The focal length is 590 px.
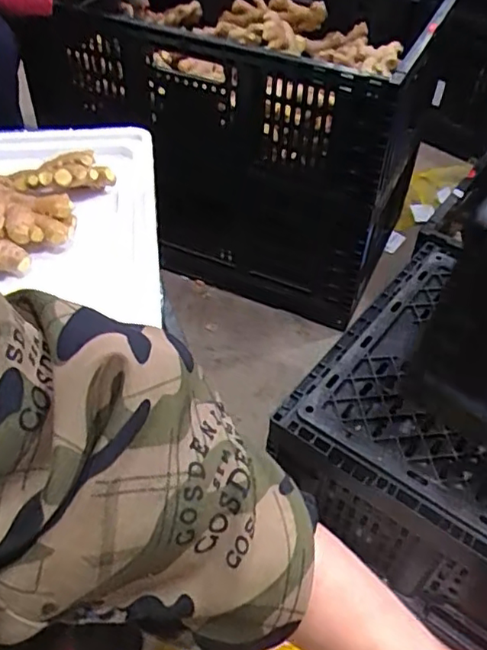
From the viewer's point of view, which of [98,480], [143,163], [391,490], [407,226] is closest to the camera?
[98,480]

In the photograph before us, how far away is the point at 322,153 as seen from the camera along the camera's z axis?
2.696 ft

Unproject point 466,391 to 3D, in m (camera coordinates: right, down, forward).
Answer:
(0.199, 0.059, 0.524)

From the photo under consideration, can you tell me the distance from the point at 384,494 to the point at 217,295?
1.768ft

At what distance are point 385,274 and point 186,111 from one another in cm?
49.7

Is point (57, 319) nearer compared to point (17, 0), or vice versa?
point (57, 319)

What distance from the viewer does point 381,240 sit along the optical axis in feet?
3.818

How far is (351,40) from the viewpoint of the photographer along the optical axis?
97.7 cm

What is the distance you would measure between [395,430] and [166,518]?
0.426 metres

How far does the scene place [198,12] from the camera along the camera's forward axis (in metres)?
1.078

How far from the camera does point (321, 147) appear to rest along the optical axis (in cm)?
81.5

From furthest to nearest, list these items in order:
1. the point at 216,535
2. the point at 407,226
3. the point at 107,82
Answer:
1. the point at 407,226
2. the point at 107,82
3. the point at 216,535

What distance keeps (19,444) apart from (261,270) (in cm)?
78.3

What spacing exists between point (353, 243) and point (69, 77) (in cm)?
50.3

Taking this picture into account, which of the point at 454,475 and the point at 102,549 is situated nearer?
the point at 102,549

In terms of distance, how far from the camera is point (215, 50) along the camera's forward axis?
788mm

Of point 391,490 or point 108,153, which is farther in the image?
point 108,153

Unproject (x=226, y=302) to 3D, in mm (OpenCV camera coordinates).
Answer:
(-30, -40, 1041)

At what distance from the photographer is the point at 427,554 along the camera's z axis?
594mm

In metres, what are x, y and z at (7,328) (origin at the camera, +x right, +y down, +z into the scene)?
(-0.094, 0.001, 0.238)

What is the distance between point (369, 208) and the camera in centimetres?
84.6

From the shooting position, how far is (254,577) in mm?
271

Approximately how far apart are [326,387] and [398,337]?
123mm
